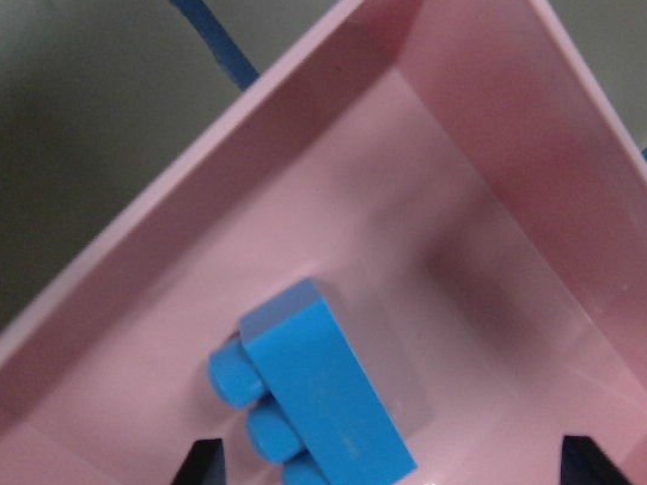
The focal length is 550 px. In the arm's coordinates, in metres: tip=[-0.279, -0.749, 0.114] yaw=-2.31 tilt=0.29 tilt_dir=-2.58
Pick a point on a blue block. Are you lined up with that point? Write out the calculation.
Blue block: at (323, 409)
Going straight down, the gripper lands at: (334, 353)
Offset right in the picture ≈ -0.005 m
Offset up in the picture ≈ -0.024 m
Picture right, in the arm's axes = (cos(yaw), sin(yaw)) = (cos(-2.31), sin(-2.31)) = (-0.674, -0.739)
Picture up, in the arm's axes = (-sin(yaw), cos(yaw)) = (0.739, -0.674)
Move = offset right × picture right + offset up × picture up = -0.005 × (-0.674, -0.739) + (-0.024) × (0.739, -0.674) = (-0.014, 0.020) m
Goal = tip + move = (-0.279, -0.749) + (-0.014, 0.020) = (-0.293, -0.729) m
Distance to move = √((-0.014)² + 0.020²) = 0.024 m
Lined up (within 0.02 m)? 0.024 ≥ 0.02, so no
